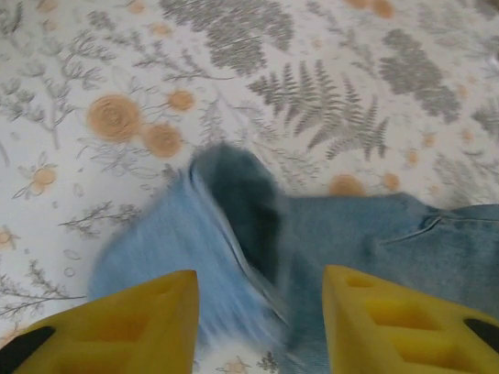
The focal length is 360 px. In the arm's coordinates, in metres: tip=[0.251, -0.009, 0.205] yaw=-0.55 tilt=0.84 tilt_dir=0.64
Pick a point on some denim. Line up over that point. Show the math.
Denim: pixel (253, 296)
Going straight down, the gripper lands at: (159, 277)
Offset right in the picture ~ 0.044 m
Offset up in the picture ~ -0.011 m
Picture right, in the arm's axes = (cos(yaw), sin(yaw)) = (cos(-0.55), sin(-0.55)) = (0.853, -0.523)
Picture up, in the arm's axes = (-sin(yaw), cos(yaw)) = (0.523, 0.853)
Move = offset right * picture right + offset up * picture up = 0.044 * (0.853, -0.523) + (-0.011) * (0.523, 0.853) = (0.032, -0.032) m
New position = tip + move = (0.251, -0.009) + (0.032, -0.032) = (0.283, -0.041) m
Distance to move = sqrt(0.032**2 + (-0.032)**2) = 0.045 m
Lined up to begin with (within 0.02 m)? 0.045 >= 0.02, so no
